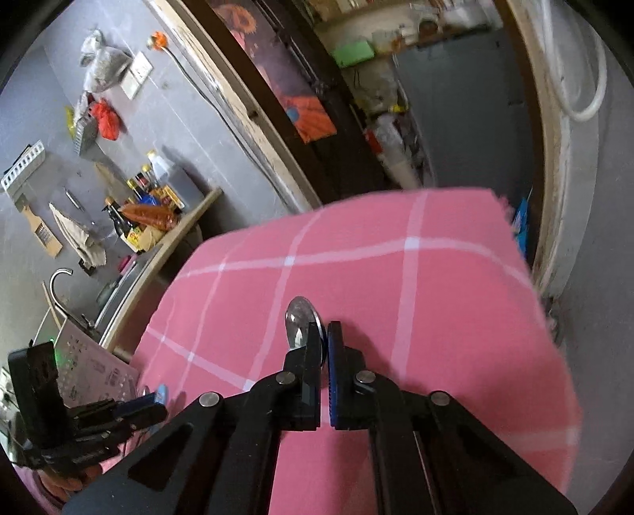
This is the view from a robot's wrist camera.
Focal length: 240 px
Prompt: I want to know how far the surface at (518, 210) is from the camera. Answer in inches. Round it. Don't use digits.
Response: Twenty-eight inches

Prompt: Depth difference? the surface at (354, 151) vs. the surface at (477, 272). Answer in inches. Round it. Don't use digits.
Response: Forty-four inches

Prompt: How far off is the surface at (518, 210) from the surface at (365, 407) (inches)? Round it. Don't use digits.
Response: Forty-one inches

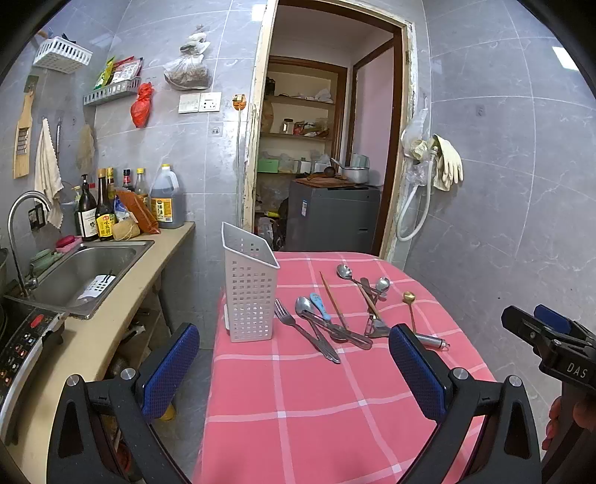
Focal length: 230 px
Prompt: I want to know how far the surface at (345, 229) is from the camera. Answer in inches. Round it. Don't use digits.
Response: Fifty-eight inches

Prompt: Depth difference? the surface at (352, 225) vs. the surface at (244, 426). Answer in inches. Round it. Don't use digits.
Response: Forty-nine inches

Prompt: How far off is the surface at (222, 341) from the surface at (352, 225) (inches)? Round it. Don't use digits.
Response: Fifty inches

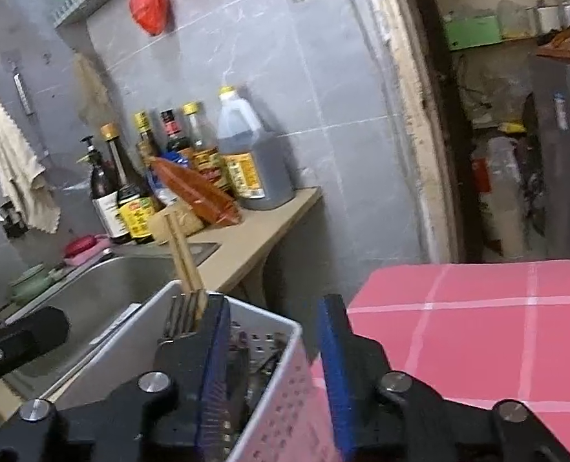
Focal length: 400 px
Prompt: I want to know how far the surface at (180, 72) is from the camera. Answer in inches. Round it. Don't use digits.
Response: Thirty-three inches

Prompt: How far off is the surface at (474, 144) from the surface at (15, 52) (inches)? Round it. Don't use digits.
Response: Sixty-seven inches

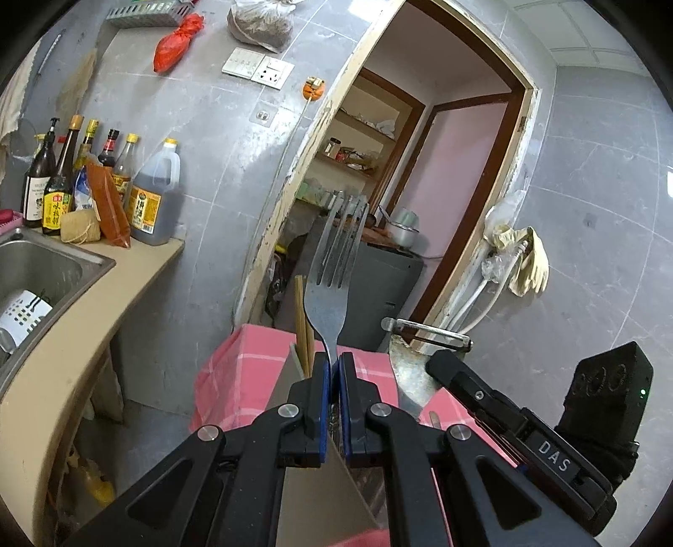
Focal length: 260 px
Prompt: I want to know how far the surface at (433, 160) is from the camera. Answer in inches. Round it. Don't use digits.
Response: Sixty inches

Prompt: How far off is the surface at (257, 168) from the surface at (368, 464) (inches)? Round it. Don't use digits.
Response: Twenty-six inches

